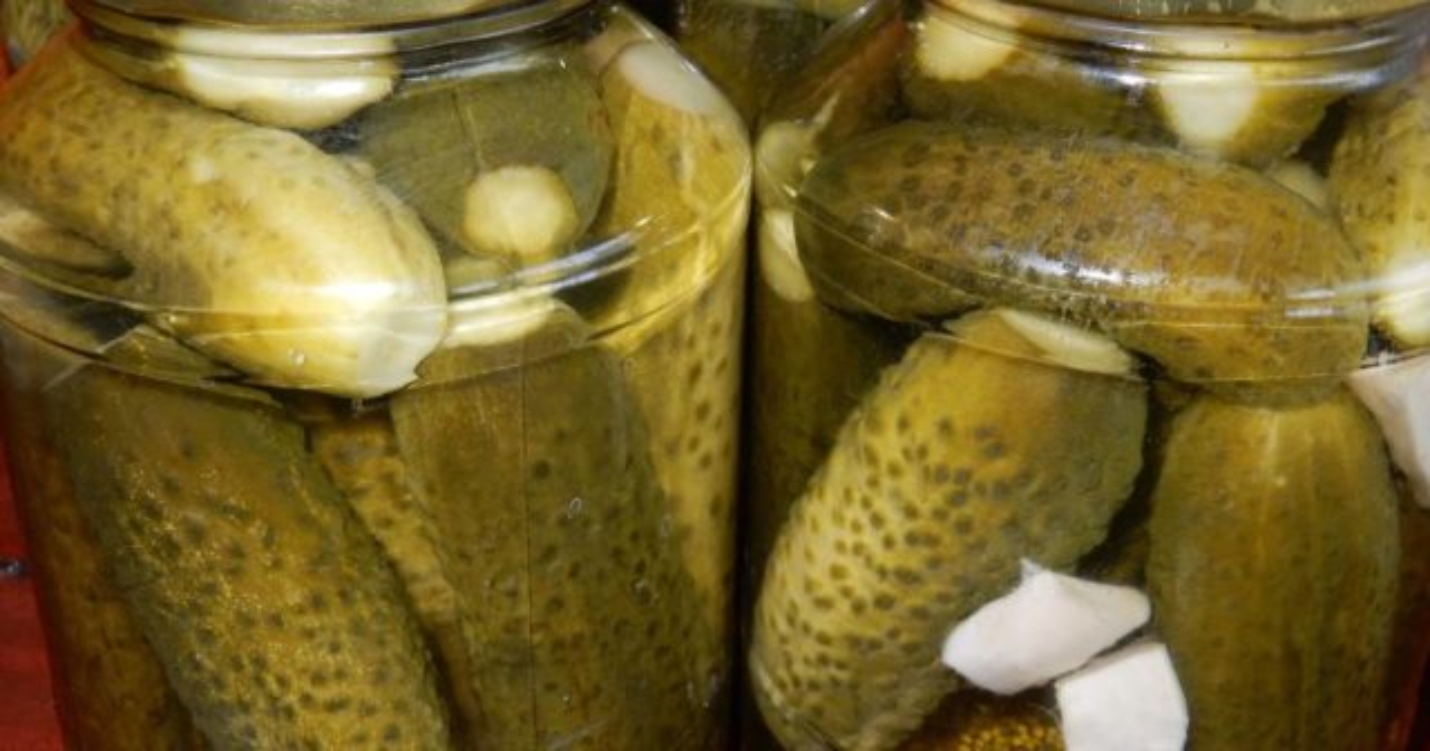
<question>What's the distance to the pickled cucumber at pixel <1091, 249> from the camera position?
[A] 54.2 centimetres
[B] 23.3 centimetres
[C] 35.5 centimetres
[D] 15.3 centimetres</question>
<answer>C</answer>
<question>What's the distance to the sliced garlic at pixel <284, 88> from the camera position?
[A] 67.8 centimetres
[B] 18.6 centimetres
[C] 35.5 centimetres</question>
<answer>C</answer>
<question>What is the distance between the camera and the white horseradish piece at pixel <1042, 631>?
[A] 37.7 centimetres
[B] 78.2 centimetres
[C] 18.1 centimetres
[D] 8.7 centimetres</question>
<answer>A</answer>
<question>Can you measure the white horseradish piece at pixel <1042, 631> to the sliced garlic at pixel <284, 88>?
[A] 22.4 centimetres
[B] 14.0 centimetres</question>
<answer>B</answer>
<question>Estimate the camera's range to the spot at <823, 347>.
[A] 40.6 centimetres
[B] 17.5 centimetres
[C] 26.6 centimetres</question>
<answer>A</answer>
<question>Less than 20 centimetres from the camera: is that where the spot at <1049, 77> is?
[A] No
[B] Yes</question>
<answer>A</answer>
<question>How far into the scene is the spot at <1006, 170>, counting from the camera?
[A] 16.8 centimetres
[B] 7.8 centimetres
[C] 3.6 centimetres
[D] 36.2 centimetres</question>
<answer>D</answer>
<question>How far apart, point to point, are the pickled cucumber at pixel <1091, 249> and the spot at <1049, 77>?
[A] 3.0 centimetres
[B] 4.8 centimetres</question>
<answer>A</answer>
